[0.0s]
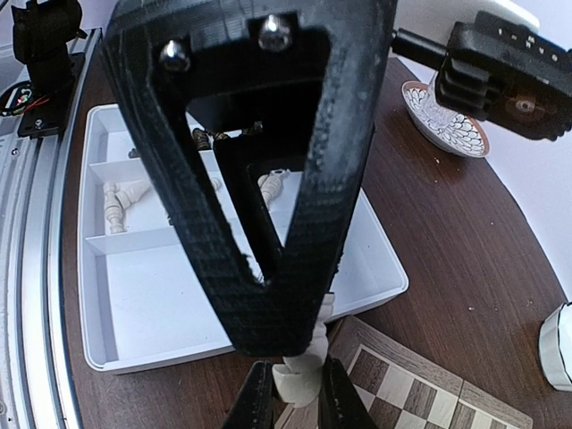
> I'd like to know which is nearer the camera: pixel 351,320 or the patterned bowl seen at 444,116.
Pixel 351,320.
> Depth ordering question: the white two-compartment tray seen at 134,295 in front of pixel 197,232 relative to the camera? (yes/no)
No.
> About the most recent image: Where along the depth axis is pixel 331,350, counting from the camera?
About 22.3 cm.
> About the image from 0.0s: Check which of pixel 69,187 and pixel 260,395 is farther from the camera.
Pixel 69,187.
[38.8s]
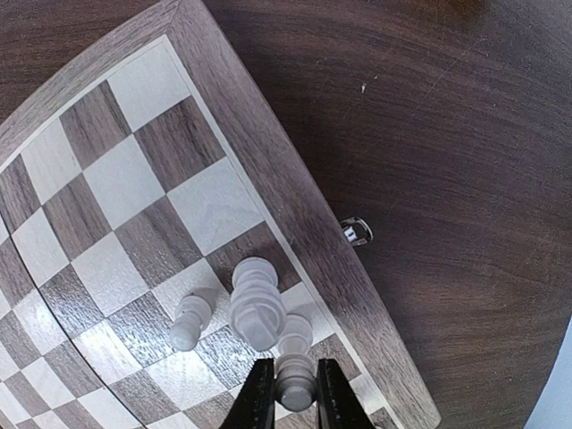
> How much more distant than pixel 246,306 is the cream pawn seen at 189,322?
About 2.5 cm.
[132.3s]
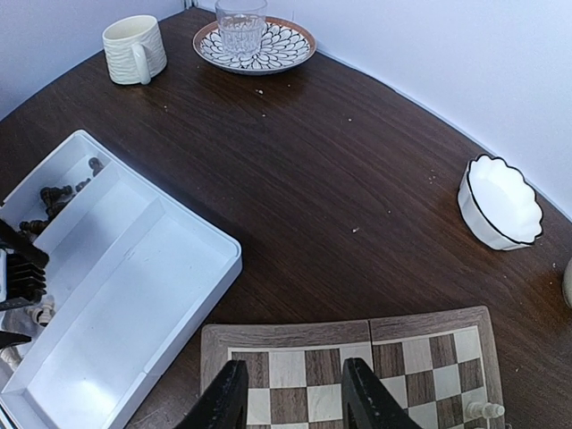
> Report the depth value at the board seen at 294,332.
About 23.8 cm.
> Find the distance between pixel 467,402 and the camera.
About 21.3 cm.
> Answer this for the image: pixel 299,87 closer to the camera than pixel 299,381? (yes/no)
No.
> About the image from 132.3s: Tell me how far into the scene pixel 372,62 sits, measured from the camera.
About 49.0 cm.
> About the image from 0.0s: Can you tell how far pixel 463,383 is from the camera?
About 22.8 cm.
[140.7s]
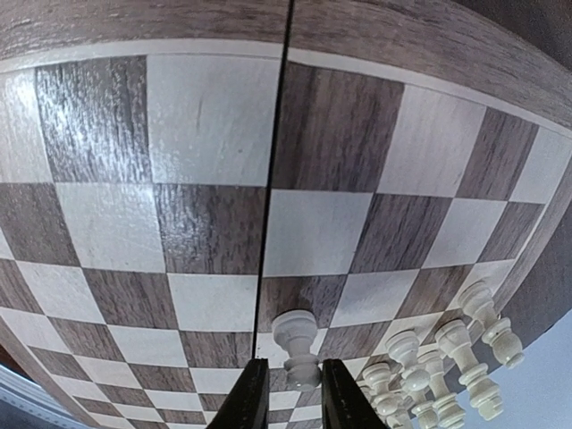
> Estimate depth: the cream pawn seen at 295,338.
About 9.7 cm.
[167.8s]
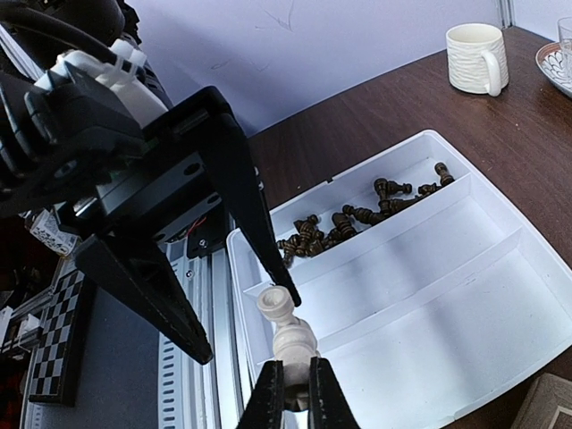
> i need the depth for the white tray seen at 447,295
About 23.5 cm.
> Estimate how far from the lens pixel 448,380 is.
About 19.0 cm.
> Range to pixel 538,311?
About 18.4 cm.
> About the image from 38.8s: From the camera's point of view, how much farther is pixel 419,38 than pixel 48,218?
About 3.9 cm.
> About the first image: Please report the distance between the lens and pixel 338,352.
About 22.3 cm.
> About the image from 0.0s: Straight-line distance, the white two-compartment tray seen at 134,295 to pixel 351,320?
About 18.3 cm.
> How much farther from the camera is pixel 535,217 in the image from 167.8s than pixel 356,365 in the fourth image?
9.5 cm.
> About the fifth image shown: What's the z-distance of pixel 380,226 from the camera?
About 28.1 cm.
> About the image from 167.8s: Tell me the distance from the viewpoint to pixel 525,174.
About 26.9 cm.
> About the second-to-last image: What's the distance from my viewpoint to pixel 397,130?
About 7.1 cm.
